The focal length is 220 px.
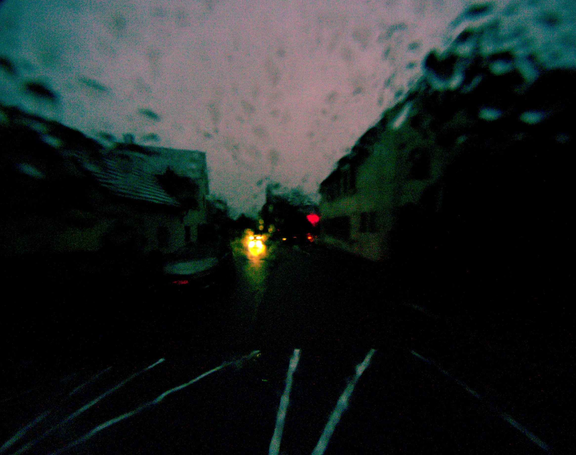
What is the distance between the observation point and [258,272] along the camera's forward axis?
10.8 meters

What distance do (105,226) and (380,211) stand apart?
1132cm

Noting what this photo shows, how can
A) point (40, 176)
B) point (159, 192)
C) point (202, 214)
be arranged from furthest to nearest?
point (202, 214) → point (159, 192) → point (40, 176)

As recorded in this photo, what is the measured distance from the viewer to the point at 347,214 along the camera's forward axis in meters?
14.8

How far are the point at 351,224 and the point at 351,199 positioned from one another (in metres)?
1.54

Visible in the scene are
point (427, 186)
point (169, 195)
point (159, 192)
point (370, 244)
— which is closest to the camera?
point (427, 186)

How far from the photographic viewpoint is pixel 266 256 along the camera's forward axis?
18481mm

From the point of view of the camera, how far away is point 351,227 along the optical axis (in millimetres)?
14051

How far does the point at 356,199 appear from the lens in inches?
509

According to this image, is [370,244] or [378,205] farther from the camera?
[370,244]

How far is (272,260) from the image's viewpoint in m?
15.3

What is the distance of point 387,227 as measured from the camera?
9.60 m

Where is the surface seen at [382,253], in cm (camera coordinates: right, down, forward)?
(417, 115, 960)

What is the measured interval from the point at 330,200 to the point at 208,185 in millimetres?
14130

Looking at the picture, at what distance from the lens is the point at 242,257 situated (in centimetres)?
1819

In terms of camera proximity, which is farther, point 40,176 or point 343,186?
point 343,186

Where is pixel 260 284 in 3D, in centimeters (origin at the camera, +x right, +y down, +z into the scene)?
(-96, 203, 793)

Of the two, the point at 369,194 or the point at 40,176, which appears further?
the point at 369,194

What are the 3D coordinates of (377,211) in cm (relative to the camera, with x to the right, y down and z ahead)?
(405, -71, 991)

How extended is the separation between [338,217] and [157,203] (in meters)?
12.1

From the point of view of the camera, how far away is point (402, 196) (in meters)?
9.55

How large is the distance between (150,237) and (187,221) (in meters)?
4.78

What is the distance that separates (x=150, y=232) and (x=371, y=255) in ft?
37.7
